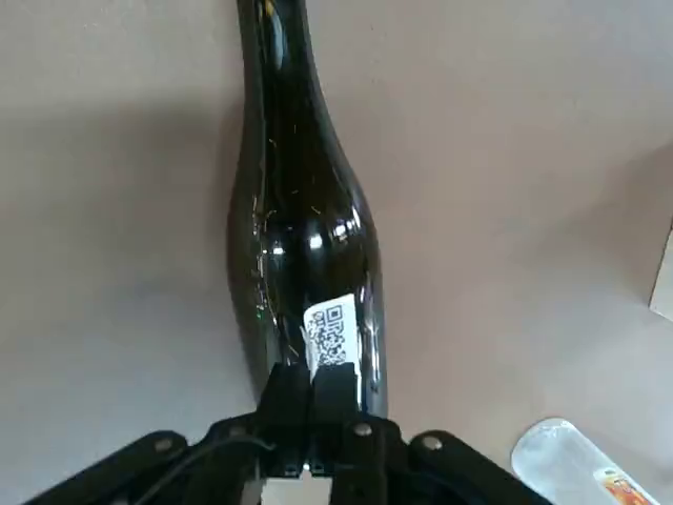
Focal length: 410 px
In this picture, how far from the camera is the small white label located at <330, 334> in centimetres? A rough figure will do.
In camera coordinates, the small white label located at <330, 334> has a depth of 20 centimetres.
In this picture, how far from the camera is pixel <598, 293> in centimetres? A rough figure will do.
In camera coordinates, pixel <598, 293> has a depth of 41 centimetres.
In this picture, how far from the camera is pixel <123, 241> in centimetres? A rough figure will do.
In camera coordinates, pixel <123, 241> has a depth of 23 centimetres.
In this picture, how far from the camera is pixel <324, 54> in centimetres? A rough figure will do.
In camera coordinates, pixel <324, 54> has a depth of 23 centimetres.
